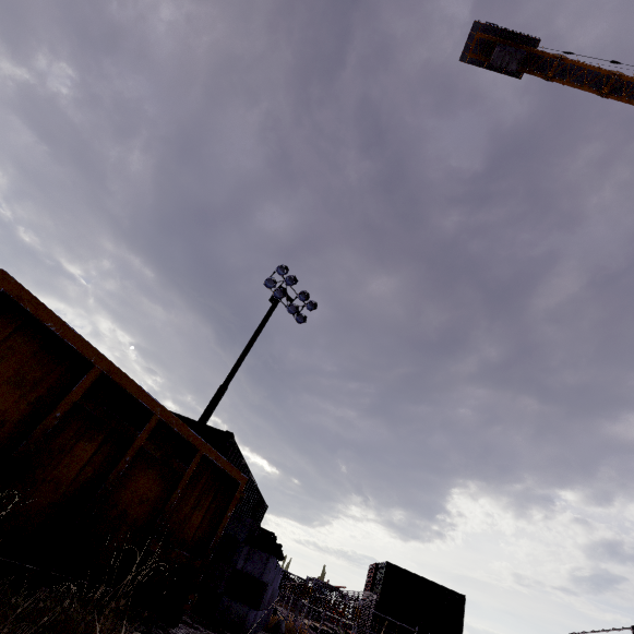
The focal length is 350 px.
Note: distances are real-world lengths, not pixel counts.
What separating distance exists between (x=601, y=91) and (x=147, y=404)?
48.8 metres

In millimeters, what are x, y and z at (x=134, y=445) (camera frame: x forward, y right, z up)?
(3376, -1732, -1231)

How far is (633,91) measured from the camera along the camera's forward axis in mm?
33162

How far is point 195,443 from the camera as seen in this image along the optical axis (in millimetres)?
3988

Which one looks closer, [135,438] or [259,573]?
[135,438]

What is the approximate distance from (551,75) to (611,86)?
5763 millimetres

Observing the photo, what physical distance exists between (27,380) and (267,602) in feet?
22.1

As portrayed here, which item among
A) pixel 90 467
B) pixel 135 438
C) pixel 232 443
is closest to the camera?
pixel 90 467

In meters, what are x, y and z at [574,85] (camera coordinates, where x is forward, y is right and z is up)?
(34.16, 25.68, 23.00)

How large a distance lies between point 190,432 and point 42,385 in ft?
5.09

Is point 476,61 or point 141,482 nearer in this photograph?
point 141,482

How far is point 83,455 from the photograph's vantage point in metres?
3.04

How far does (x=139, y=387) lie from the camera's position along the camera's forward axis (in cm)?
340

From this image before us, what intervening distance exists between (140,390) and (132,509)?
1.16 metres

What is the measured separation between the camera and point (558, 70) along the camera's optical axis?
111 feet

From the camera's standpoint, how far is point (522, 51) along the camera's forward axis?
33.4 metres

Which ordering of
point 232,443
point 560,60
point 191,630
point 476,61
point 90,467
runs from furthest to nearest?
point 476,61 > point 560,60 > point 191,630 > point 232,443 > point 90,467

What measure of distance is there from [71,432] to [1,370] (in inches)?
28.9

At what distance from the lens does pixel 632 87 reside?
33137 millimetres

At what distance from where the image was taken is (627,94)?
3345cm

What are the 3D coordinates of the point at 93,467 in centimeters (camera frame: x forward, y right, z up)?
(311, -195, -132)

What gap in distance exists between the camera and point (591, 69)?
32.9 m

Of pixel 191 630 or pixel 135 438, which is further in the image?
pixel 191 630
